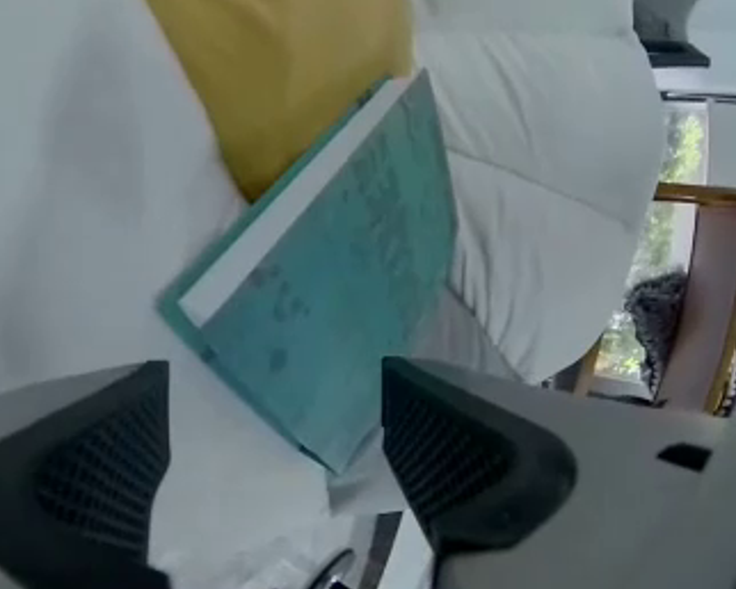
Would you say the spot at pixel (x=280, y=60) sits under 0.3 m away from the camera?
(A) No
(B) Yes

B

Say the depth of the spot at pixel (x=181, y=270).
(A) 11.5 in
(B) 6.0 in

B

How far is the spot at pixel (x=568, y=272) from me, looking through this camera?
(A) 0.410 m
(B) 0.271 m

A

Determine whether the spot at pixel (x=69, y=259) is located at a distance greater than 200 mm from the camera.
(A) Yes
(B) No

B

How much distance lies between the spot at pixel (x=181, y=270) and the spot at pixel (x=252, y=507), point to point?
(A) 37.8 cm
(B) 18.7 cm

B

